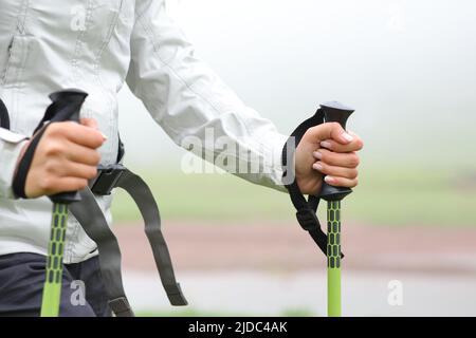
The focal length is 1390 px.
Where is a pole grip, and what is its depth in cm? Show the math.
Pixel: (66, 113)
Edge pixels: (65, 203), (67, 89)
Size in the image = √((67 − 65)² + (203 − 89)²) = 114 px
Physical size ≈ 12.9 cm
Distance from the camera = focal length × physical size ÷ size in the image = 1390 × 12.9 ÷ 114 = 157.3 cm
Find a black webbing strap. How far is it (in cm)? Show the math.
Pixel: (294, 188)
Edge pixels: (297, 126), (324, 254)
Size in the image = √((324 − 297)² + (254 − 126)²) = 131 px
Physical size ≈ 17.2 cm
Distance from the camera = focal length × physical size ÷ size in the image = 1390 × 17.2 ÷ 131 = 182.5 cm
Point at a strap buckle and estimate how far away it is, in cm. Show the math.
Pixel: (106, 179)
Edge pixels: (93, 192), (122, 165)
Size in the image = √((122 − 93)² + (192 − 165)²) = 40 px
Physical size ≈ 5.2 cm
Distance from the camera = focal length × physical size ÷ size in the image = 1390 × 5.2 ÷ 40 = 180.7 cm
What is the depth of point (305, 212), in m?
1.83
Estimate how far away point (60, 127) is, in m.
1.54
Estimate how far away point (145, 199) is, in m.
1.86
